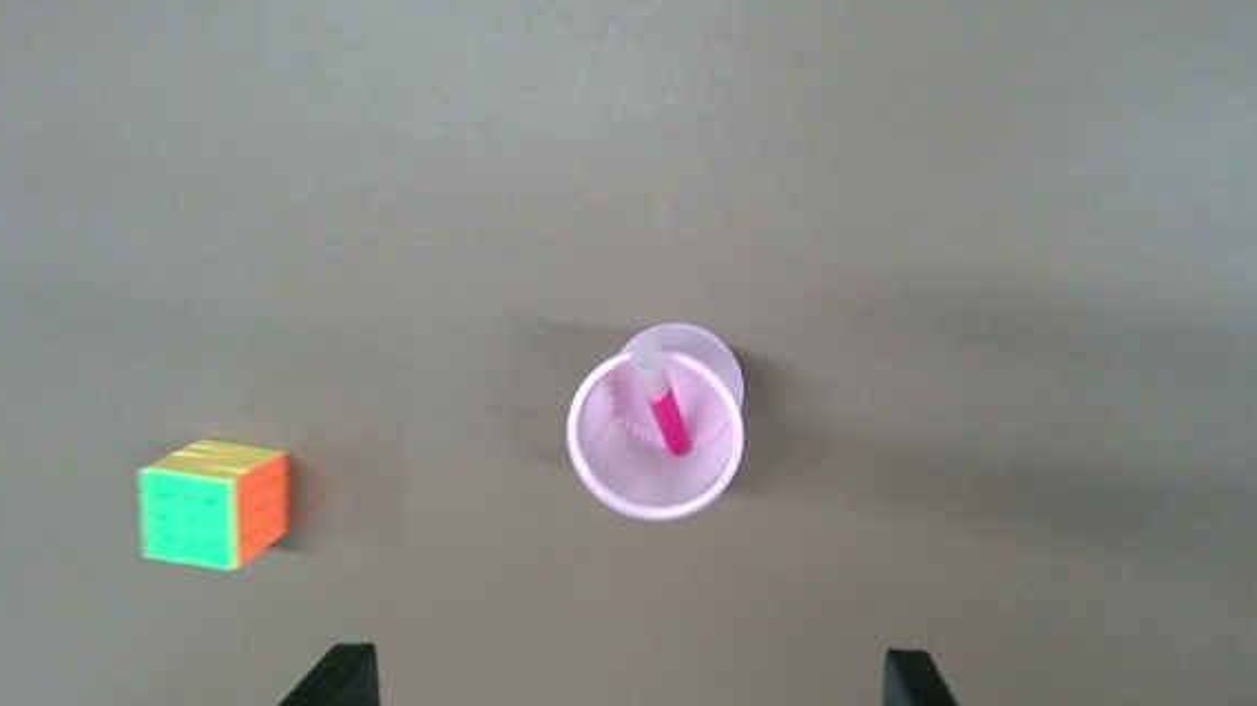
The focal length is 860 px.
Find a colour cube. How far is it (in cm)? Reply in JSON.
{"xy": [215, 501], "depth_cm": 51.6}
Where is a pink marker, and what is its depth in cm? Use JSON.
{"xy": [651, 364], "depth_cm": 41.9}
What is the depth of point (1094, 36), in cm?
45.8
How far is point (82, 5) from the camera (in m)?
0.512
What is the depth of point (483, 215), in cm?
51.5
